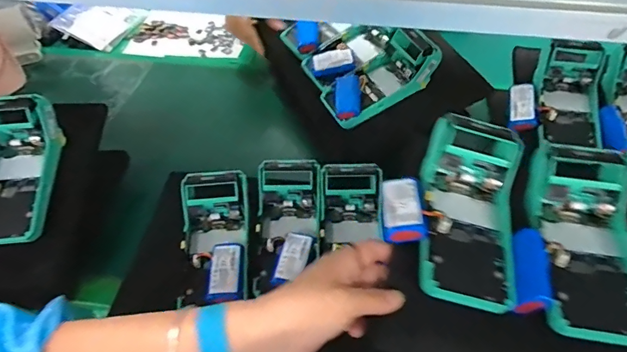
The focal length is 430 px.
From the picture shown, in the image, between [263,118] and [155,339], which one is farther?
[263,118]

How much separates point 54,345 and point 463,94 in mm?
635

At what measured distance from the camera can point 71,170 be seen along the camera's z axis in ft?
1.759

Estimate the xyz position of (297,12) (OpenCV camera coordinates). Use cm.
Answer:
(-0.9, -9.3, 24.6)

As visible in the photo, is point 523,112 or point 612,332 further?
point 523,112

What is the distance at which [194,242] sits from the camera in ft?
1.720

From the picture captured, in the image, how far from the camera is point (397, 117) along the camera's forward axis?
731 millimetres

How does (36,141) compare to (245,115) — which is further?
(245,115)

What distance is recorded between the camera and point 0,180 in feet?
1.658

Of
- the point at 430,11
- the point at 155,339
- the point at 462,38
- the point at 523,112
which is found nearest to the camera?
the point at 430,11

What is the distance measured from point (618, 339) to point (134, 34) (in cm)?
92.2

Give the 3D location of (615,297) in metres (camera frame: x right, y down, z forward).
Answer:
(0.241, 0.097, 0.335)

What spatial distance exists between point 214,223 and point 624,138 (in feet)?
1.767

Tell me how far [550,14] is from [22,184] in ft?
1.807

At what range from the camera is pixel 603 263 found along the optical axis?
0.363 metres

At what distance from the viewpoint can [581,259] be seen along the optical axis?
0.368 meters

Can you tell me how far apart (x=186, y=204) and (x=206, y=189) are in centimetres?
2.9

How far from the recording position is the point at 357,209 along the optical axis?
21.28 inches

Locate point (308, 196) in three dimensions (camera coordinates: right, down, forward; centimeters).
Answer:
(-0.5, 2.5, 54.0)

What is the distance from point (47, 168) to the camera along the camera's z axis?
515mm

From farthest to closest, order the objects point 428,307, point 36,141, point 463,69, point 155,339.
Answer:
point 463,69 > point 36,141 > point 428,307 > point 155,339

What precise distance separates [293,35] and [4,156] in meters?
0.434

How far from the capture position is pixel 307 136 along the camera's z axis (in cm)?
75.1
